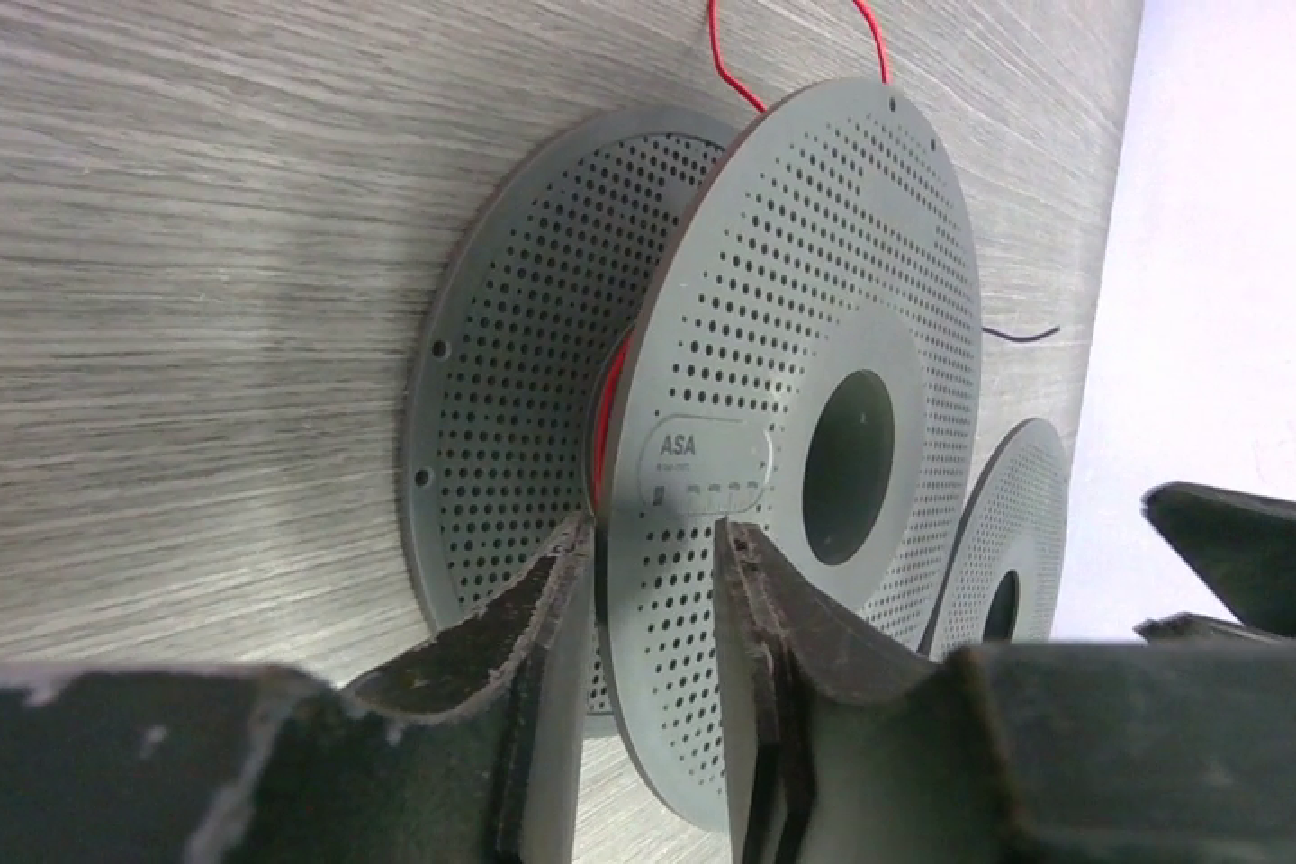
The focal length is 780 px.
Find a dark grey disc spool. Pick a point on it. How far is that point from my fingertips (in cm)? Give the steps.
Where the fingertips would meet: pixel (663, 529), depth ≈ 14.9 cm
Dark grey disc spool: pixel (549, 274), depth ≈ 19.8 cm
Ahead = object depth − fingertip depth = 19.8 − 14.9 = 4.9 cm
Right of the fingertips ≈ -3.0 cm
Down from the fingertips ≈ -5.9 cm
Straight-line distance = √(ahead² + right² + down²) = √(4.9² + (-3.0)² + (-5.9)²) = 8.2 cm
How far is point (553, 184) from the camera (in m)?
0.195
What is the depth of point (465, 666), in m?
0.077
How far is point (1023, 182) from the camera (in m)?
0.484
